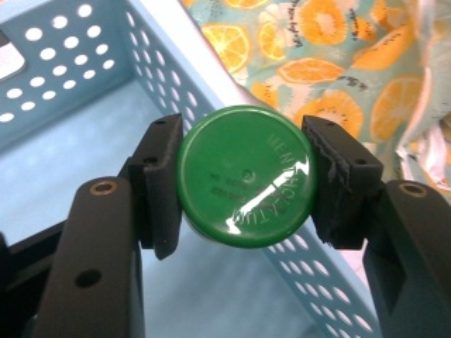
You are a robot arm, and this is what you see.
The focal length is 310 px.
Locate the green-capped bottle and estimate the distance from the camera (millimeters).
244,175, 79 millimetres
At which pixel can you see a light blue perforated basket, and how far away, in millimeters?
83,64, 199 millimetres
